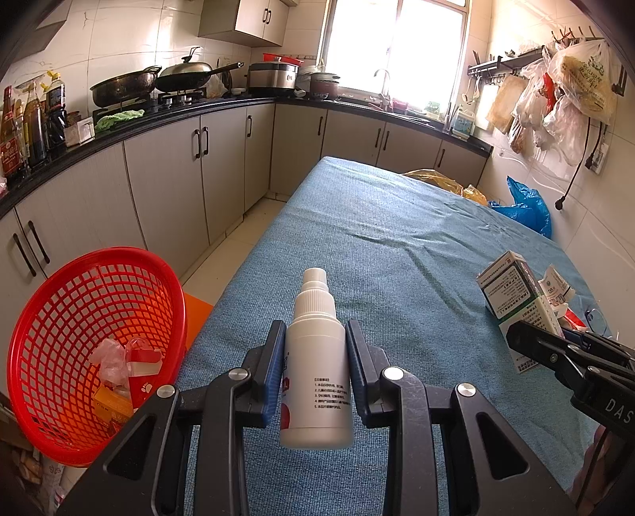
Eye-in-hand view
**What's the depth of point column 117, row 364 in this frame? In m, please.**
~0.175 m

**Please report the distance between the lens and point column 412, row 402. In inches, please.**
~2.5 in

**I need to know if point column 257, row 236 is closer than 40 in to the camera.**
nope

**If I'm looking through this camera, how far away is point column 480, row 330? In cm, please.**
~18.4 cm

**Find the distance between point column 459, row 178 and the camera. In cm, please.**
~131.4 cm

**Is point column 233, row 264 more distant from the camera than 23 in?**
yep

